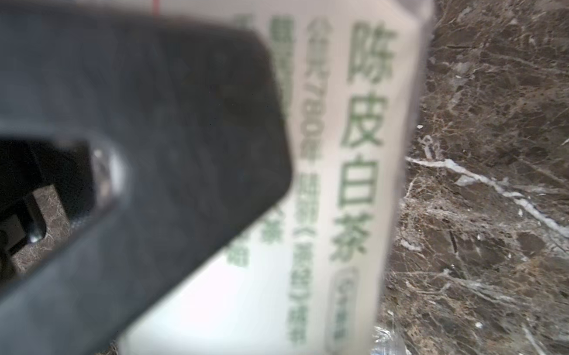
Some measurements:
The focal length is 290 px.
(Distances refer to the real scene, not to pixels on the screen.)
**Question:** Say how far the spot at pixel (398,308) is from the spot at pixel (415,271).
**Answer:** 3.3 cm.

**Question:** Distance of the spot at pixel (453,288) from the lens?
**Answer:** 26.8 cm.

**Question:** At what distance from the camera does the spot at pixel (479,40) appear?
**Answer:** 28.9 cm.

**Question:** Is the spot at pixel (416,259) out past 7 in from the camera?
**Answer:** Yep.

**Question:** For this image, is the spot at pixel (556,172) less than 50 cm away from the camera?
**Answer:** Yep.

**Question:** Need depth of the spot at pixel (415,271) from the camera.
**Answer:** 27.6 cm.

